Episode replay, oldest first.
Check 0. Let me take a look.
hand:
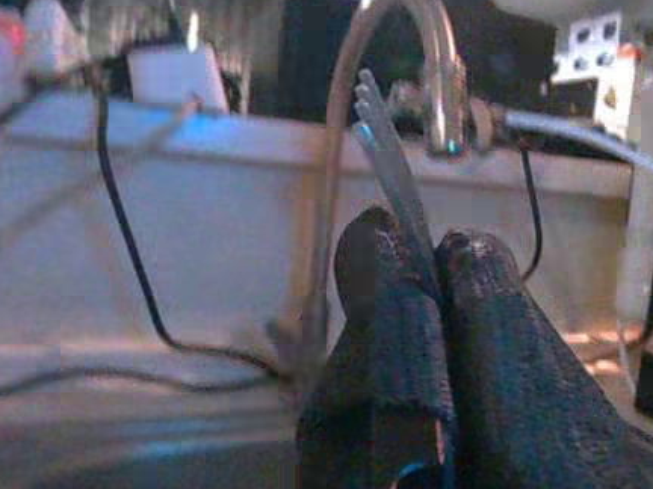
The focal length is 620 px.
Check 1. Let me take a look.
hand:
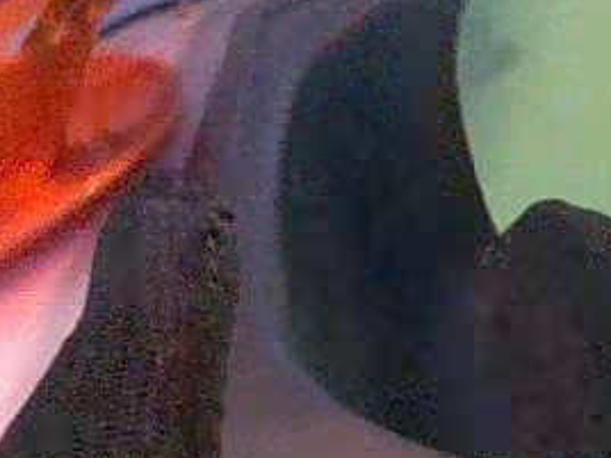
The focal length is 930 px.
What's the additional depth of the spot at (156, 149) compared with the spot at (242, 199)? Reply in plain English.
Estimated 4.8 cm.
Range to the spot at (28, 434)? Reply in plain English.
Depth: 6.6 cm.
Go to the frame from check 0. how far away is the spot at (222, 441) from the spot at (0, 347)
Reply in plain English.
Just about 18.0 cm.
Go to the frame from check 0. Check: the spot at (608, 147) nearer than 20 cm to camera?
No
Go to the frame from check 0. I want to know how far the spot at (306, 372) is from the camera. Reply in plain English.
Its depth is about 47.5 cm.
